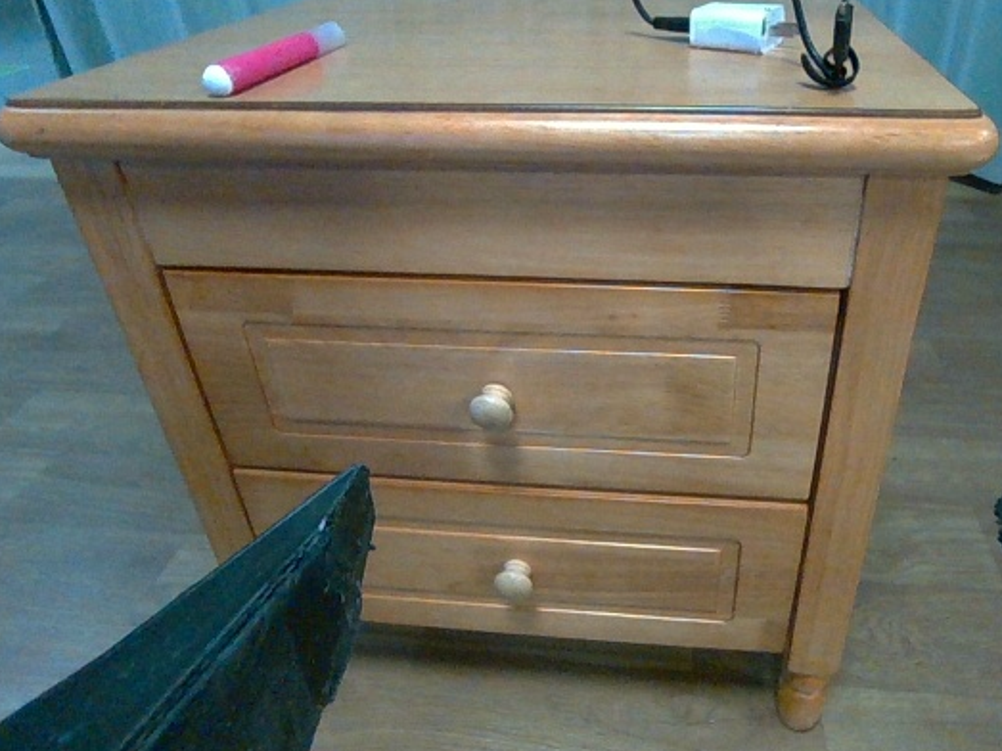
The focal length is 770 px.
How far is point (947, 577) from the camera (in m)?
0.703
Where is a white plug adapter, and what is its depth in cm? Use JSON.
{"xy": [738, 27], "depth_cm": 42.7}
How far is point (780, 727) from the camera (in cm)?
59.0
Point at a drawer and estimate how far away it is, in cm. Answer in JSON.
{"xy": [504, 387], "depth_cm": 43.0}
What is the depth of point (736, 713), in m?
0.600
